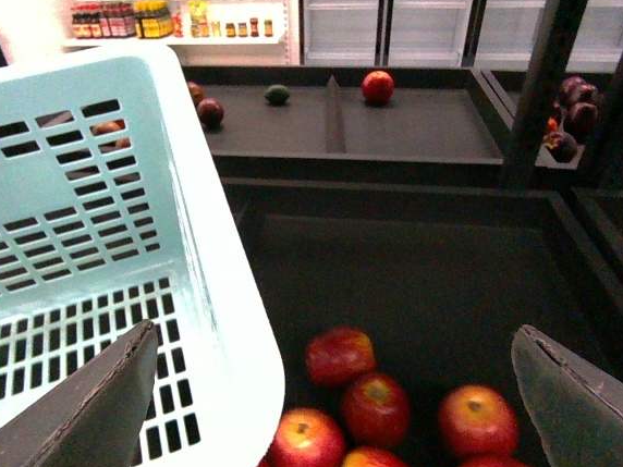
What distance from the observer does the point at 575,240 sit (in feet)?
2.440

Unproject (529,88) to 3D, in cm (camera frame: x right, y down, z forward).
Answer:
(37.8, -25.1, 76.1)

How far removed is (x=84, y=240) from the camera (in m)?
0.358

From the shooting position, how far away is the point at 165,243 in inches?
14.99

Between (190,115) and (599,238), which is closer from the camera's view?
(190,115)

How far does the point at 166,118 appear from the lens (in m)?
0.235

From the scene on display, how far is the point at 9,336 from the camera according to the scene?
13.83 inches

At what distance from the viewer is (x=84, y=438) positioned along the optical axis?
0.070m

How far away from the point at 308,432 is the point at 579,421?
1.217 ft

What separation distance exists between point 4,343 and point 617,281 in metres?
0.783

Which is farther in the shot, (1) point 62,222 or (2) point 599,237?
(2) point 599,237

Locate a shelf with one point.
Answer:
(418, 126)

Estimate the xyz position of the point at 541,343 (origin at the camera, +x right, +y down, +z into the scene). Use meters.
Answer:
(0.049, 0.023, 0.092)

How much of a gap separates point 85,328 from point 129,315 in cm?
4.0

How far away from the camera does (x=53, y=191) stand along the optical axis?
0.312 m

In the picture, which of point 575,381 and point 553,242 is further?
point 553,242

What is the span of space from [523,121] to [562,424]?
2.701 ft

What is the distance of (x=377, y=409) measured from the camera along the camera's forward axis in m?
0.465
